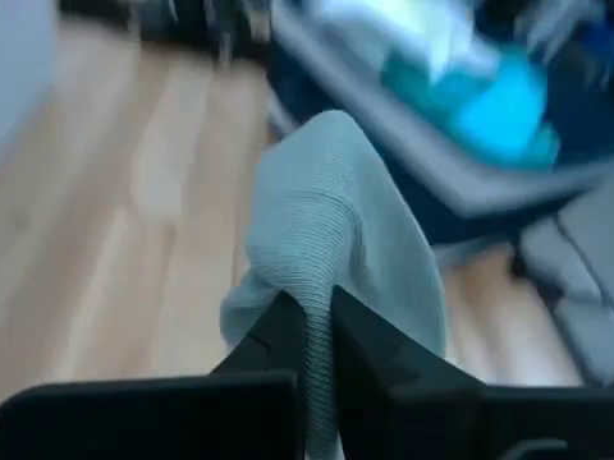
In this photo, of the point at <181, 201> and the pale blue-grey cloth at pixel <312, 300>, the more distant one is the point at <181, 201>.
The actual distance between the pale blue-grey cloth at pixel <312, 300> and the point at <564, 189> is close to 0.28 metres.
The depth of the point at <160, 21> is 0.48 metres.
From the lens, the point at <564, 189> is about 0.30 metres away.
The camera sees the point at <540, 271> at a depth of 0.40 metres.
